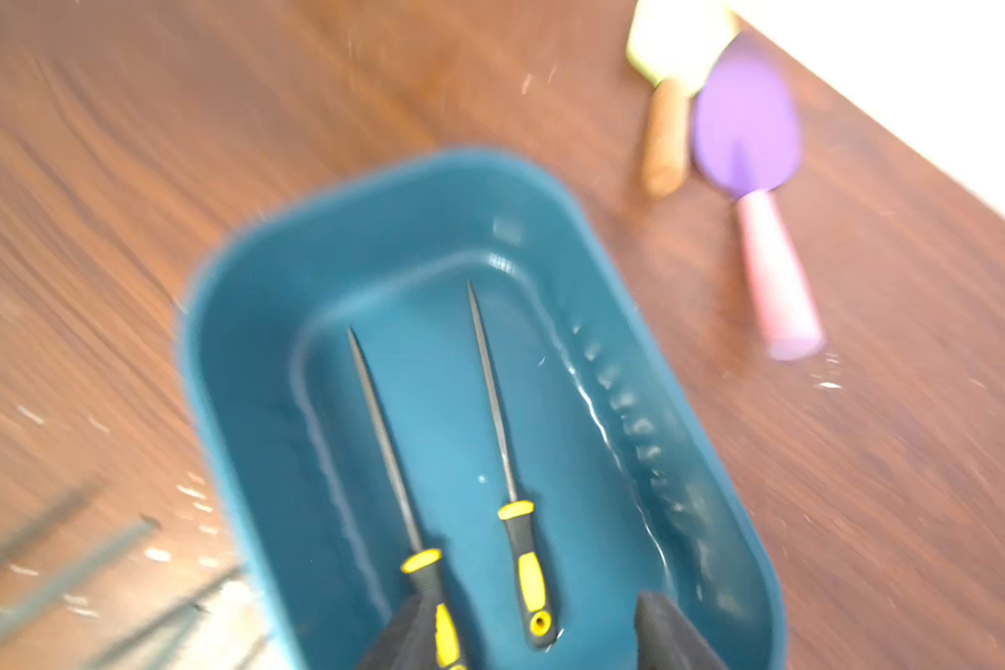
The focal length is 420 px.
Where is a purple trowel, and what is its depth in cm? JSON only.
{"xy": [746, 121], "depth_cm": 30.6}
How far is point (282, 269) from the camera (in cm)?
18.4
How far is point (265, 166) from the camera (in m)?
0.261
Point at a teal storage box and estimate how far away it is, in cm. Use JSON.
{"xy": [372, 258], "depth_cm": 21.1}
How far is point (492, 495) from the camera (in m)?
0.222
